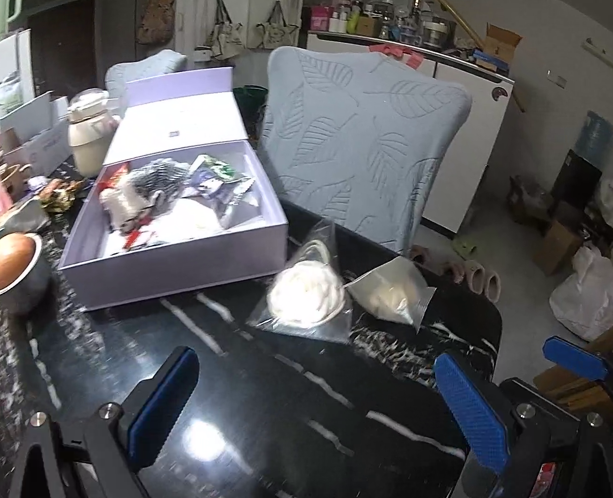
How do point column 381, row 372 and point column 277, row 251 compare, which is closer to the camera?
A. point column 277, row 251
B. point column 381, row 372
B.
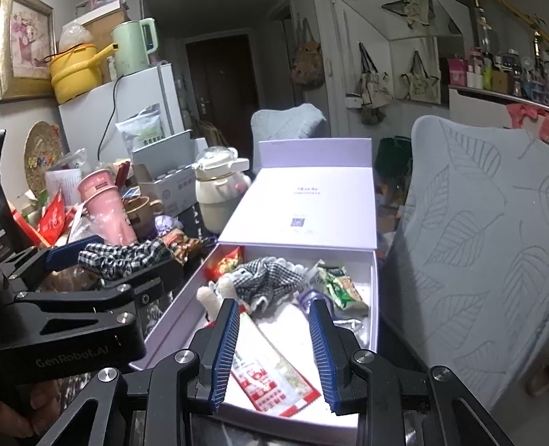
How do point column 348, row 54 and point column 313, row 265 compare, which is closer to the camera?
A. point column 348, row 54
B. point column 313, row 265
B.
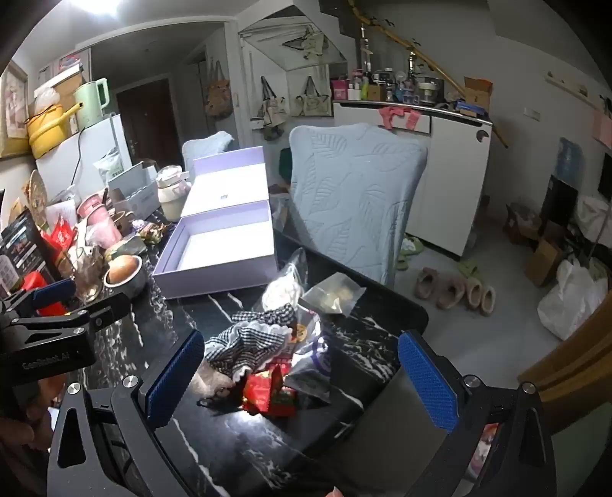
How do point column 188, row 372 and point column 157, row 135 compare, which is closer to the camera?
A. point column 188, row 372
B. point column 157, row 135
A.
